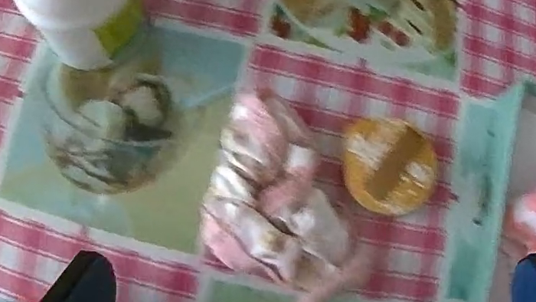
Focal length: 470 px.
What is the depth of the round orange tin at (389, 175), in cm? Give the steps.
Physical size ≈ 5.0 cm
Edge pixels: (389, 119), (389, 216)
Size in pixels = 216 − 119 = 97 px
Distance from the camera = focal length × physical size / size in pixels = 470 × 5.0 / 97 = 24.2 cm
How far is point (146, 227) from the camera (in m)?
0.217
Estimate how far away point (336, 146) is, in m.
0.247
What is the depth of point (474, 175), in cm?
25.7
